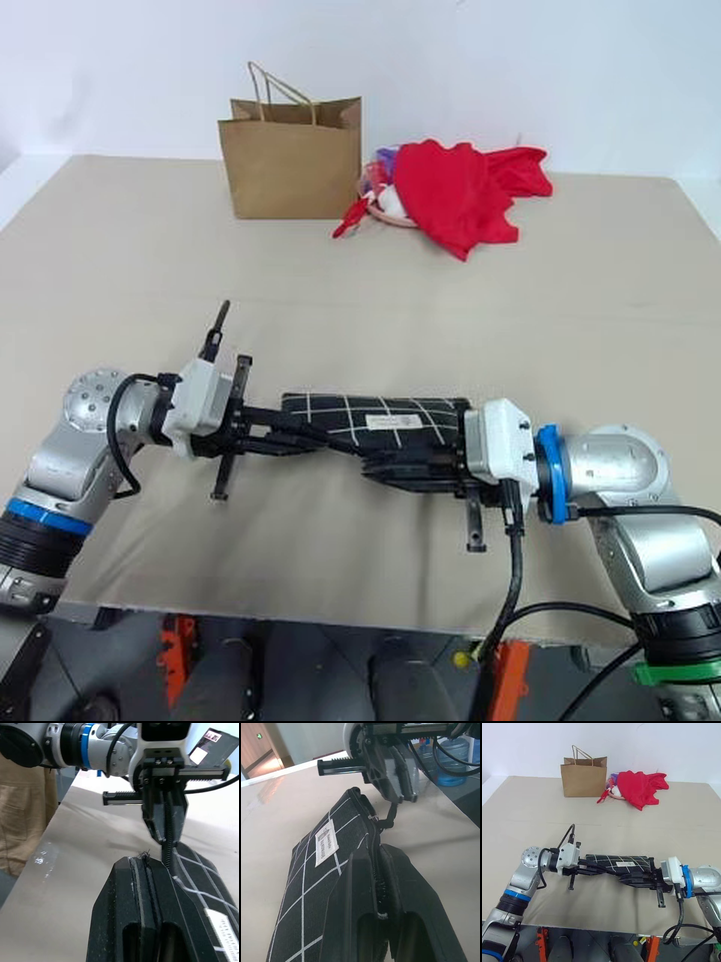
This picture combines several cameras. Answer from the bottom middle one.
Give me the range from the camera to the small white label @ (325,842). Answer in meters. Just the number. 0.171
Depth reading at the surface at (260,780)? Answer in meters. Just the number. 0.690
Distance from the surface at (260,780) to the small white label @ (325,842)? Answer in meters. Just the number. 0.652
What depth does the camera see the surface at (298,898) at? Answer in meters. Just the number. 0.146
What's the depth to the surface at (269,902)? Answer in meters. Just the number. 0.224
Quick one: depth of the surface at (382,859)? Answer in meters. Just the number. 0.084
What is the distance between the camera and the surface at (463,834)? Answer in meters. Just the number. 0.224
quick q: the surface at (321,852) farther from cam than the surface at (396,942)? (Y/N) Y
